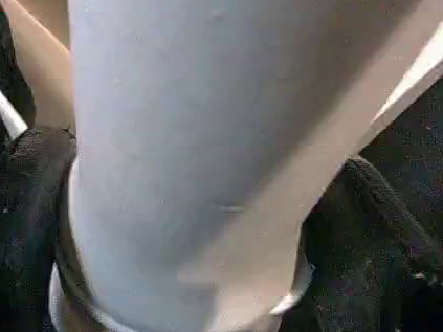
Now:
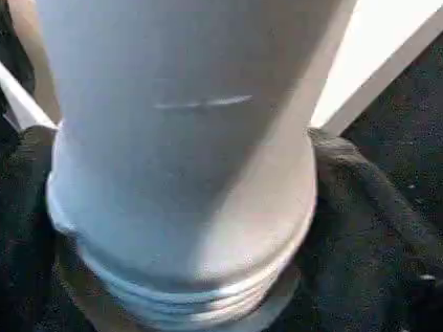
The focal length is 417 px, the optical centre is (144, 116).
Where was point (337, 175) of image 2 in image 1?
on the gripper
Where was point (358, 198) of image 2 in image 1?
on the gripper
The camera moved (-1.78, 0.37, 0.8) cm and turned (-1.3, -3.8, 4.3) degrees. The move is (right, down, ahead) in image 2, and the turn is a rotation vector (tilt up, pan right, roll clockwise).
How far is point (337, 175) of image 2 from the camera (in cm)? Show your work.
Same point in image 1: it moves with the camera, so can't triangulate
Estimated depth: about 7.8 cm
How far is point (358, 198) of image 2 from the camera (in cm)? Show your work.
Same point in image 1: it moves with the camera, so can't triangulate
Estimated depth: about 7.2 cm
